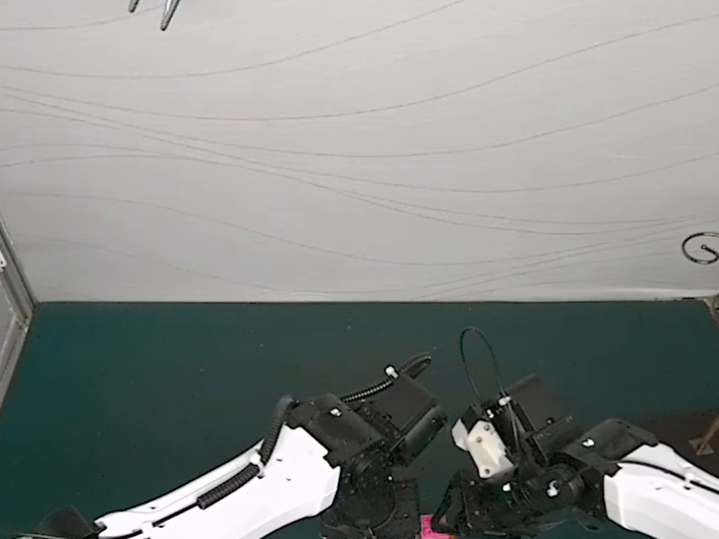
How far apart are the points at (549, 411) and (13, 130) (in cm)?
80.5
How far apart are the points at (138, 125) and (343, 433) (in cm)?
64.2
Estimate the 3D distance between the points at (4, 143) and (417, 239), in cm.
61.4
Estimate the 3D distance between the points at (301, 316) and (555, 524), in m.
0.619
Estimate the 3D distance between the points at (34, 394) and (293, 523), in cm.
72.5
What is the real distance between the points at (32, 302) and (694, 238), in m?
1.010
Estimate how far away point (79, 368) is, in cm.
116.4
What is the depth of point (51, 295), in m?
1.242
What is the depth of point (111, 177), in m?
1.071
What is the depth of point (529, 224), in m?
1.193
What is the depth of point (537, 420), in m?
0.692
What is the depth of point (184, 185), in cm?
108.2
